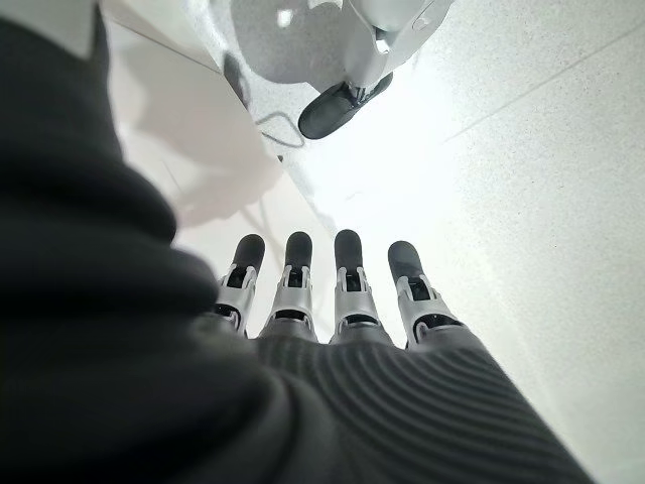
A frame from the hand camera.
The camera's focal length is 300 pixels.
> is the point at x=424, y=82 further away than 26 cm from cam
yes
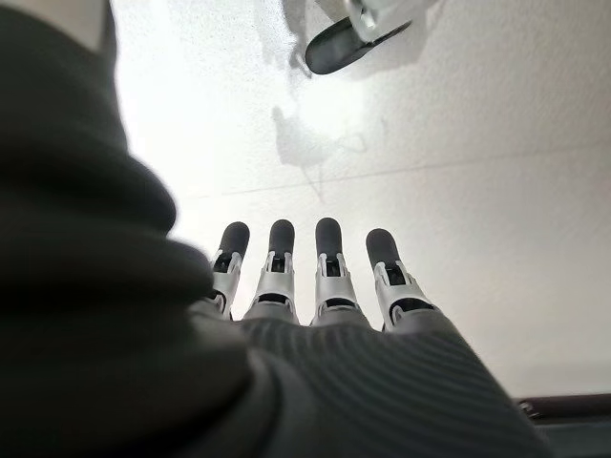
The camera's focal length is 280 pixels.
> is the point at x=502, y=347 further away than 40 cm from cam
yes
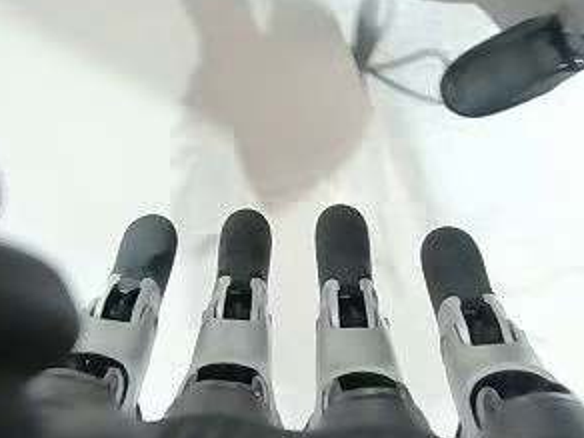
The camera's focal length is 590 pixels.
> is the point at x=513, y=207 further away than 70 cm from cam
no
